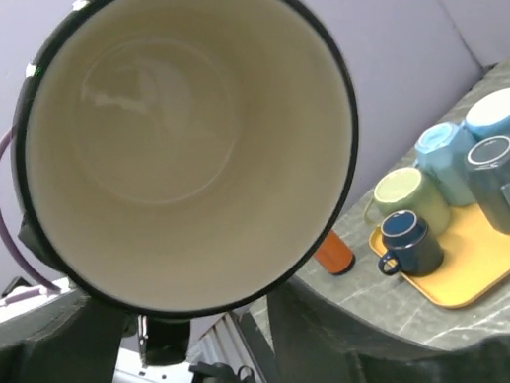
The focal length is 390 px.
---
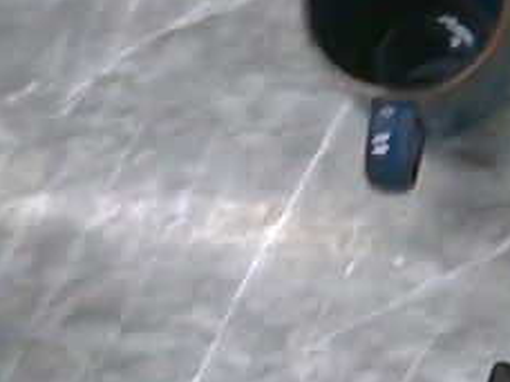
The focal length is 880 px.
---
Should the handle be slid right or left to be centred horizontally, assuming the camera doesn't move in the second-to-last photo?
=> left
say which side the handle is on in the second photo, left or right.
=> right
